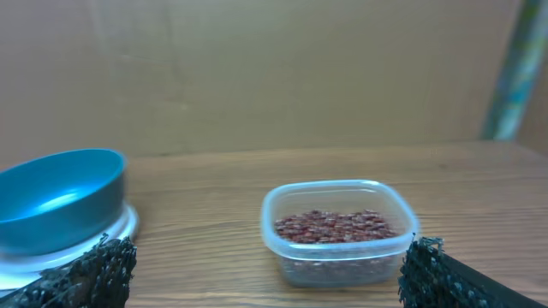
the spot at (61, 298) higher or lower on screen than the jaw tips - Lower
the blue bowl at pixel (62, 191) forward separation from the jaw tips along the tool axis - 266 mm
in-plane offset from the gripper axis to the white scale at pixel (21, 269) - Left: 272 mm / down: 168 mm
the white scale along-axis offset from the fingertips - 146 mm
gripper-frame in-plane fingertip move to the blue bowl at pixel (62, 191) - Left: 305 mm / down: 145 mm
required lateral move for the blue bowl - Left
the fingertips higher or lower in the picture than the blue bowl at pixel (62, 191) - Lower
